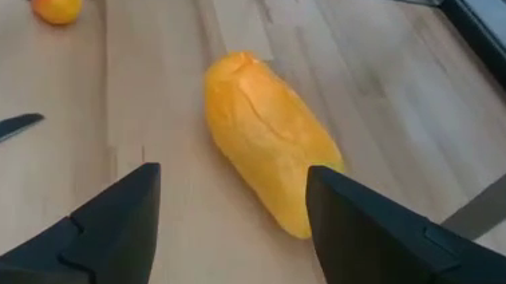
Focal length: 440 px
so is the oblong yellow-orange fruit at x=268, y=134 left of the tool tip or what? No.
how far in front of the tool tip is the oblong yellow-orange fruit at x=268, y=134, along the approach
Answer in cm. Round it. I'd say 12cm.
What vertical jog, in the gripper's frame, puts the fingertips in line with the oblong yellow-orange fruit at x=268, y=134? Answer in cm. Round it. It's 4cm down.
